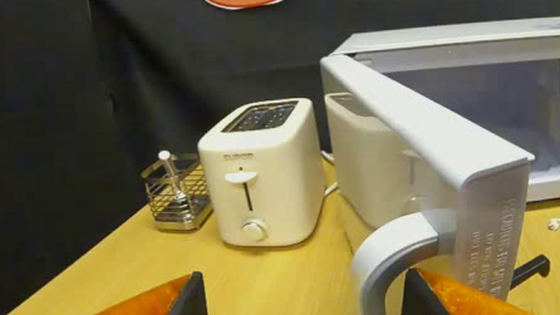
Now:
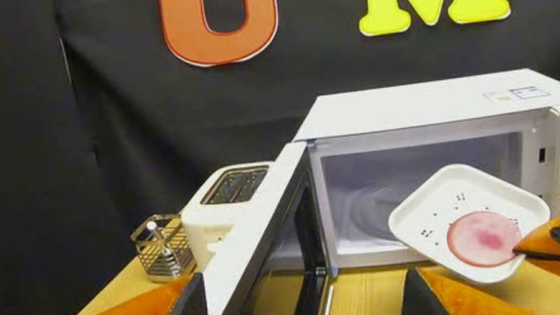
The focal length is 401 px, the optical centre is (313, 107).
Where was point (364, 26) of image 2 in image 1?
out of view
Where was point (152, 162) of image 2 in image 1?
[172, 108]
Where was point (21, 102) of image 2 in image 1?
[38, 43]
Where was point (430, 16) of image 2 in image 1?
out of view
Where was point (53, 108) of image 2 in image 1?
[71, 52]
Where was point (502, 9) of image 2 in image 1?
out of view
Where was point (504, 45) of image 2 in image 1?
out of view
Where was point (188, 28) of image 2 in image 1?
out of view
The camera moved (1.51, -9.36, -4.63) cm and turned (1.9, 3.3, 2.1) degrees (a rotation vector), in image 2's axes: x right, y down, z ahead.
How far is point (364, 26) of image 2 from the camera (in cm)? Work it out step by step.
In image 1: out of view, so can't triangulate
Estimated depth ≈ 82.1 cm
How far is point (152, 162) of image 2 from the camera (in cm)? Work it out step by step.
In image 1: (172, 108)
Lens distortion: too large to triangulate
Estimated depth ≈ 90.4 cm
